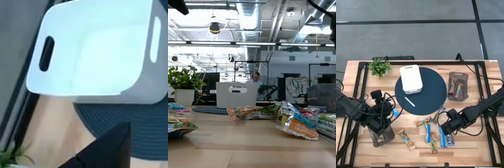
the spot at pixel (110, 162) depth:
7.2 cm.
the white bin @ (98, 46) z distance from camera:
46.8 cm.
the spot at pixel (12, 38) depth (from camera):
236.0 cm.
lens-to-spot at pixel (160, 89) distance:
35.0 cm.
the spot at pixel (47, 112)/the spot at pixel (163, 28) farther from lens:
The spot at pixel (47, 112).
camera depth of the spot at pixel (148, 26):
31.8 cm.
